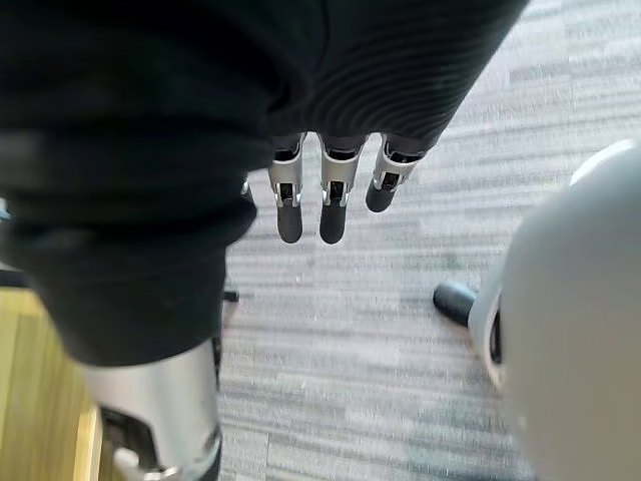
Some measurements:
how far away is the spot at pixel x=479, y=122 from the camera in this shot Looks like 559 millimetres.
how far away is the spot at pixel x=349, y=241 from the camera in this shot Looks like 618 millimetres.
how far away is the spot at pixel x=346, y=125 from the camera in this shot Looks like 76 millimetres.
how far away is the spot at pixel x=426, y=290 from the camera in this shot Looks like 550 millimetres.
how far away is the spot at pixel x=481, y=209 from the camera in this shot Looks like 537 millimetres.
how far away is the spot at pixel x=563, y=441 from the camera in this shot Looks like 164 millimetres.
